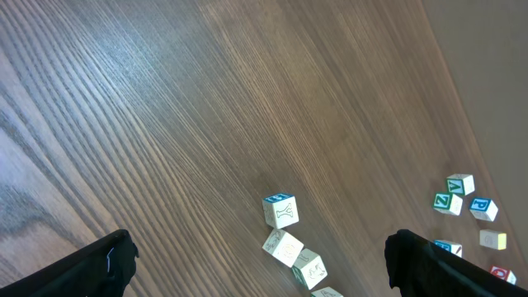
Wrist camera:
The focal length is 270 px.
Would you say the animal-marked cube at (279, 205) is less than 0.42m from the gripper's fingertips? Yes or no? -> yes
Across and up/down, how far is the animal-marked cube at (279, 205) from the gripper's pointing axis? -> right 0.017m and down 0.115m
